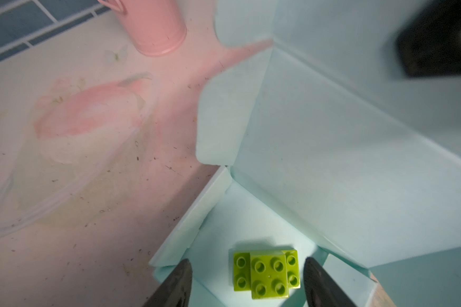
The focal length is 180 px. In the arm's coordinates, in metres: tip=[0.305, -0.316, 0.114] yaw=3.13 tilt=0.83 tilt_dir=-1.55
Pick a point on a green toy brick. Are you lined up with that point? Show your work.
Green toy brick: at (241, 258)
Going straight down, the gripper lands at: (247, 252)
Offset right in the image ≈ -0.006 m
Offset up in the image ≈ -0.004 m
Image right, in the arm's axes = (cos(yaw), sin(yaw)) = (cos(3.13), sin(3.13)) = (-1.000, 0.012)
Image up, in the arm's axes = (-sin(yaw), cos(yaw)) = (-0.012, -1.000)
Move = offset right × image right + offset up × image up = -0.006 × (-1.000, 0.012) + (-0.004) × (-0.012, -1.000) = (0.006, 0.004) m
New position = tip + move = (0.305, -0.316) + (0.006, 0.004) = (0.311, -0.312) m
Length of the move = √(0.006² + 0.004²) = 0.007 m
Lined up (within 0.02 m)? 0.007 < 0.02, so yes
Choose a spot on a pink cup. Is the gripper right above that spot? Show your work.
Pink cup: at (146, 11)
Going straight down, the gripper lands at: (247, 252)
Offset right in the image ≈ -0.132 m
Offset up in the image ≈ 0.280 m
Image right, in the arm's axes = (cos(yaw), sin(yaw)) = (cos(3.13), sin(3.13)) = (-1.000, 0.012)
Image up, in the arm's axes = (-sin(yaw), cos(yaw)) = (-0.012, -1.000)
Move = offset right × image right + offset up × image up = -0.132 × (-1.000, 0.012) + 0.280 × (-0.012, -1.000) = (0.129, -0.282) m
New position = tip + move = (0.305, -0.316) + (0.129, -0.282) = (0.434, -0.598) m
Length of the move = √(0.129² + (-0.282)²) = 0.310 m
Lined up (within 0.02 m)? 0.310 ≥ 0.02, so no
